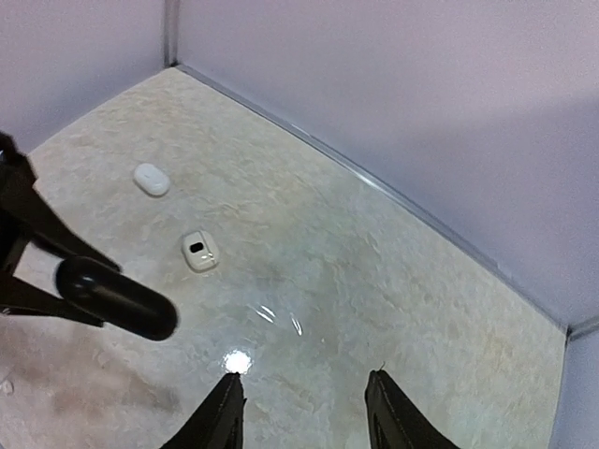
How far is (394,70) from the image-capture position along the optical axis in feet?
1.498

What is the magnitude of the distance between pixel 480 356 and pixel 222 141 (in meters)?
0.588

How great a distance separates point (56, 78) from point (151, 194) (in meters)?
0.333

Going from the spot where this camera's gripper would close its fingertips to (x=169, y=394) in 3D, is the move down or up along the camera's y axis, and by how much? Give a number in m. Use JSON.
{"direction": "down", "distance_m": 0.149}

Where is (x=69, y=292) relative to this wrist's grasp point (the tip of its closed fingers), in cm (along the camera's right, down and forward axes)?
(-10.5, -2.1, 2.3)

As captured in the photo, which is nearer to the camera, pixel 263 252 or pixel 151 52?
pixel 263 252

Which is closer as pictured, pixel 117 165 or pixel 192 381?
pixel 192 381

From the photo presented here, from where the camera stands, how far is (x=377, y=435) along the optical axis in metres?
0.081

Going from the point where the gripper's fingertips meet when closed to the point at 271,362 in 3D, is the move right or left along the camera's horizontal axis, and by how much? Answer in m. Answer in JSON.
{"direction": "left", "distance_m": 0.037}

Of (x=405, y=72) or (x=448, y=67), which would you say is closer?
(x=448, y=67)

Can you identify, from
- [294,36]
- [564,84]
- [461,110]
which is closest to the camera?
[564,84]

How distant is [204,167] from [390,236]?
13.21 inches

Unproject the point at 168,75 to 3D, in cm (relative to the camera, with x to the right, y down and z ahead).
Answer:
(-30.4, -33.8, 63.4)

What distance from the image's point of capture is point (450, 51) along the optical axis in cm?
38.8

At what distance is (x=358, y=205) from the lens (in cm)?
55.2

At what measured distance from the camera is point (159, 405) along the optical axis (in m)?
0.307

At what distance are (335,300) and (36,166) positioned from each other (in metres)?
0.555

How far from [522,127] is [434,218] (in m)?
0.252

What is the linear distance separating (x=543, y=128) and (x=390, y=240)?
316 millimetres

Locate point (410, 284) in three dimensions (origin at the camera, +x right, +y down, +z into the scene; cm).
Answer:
(17.6, 9.9, 48.7)

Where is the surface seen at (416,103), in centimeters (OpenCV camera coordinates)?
(18.8, -19.6, 47.5)

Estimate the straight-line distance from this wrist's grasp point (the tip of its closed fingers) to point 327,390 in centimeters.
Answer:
31.9

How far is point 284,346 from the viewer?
0.388 m

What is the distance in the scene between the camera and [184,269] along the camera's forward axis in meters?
0.410

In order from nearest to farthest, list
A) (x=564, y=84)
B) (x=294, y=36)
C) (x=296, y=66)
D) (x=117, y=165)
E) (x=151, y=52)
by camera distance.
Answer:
1. (x=564, y=84)
2. (x=117, y=165)
3. (x=294, y=36)
4. (x=296, y=66)
5. (x=151, y=52)

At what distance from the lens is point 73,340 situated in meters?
0.313

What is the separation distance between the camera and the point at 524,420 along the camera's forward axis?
388 millimetres
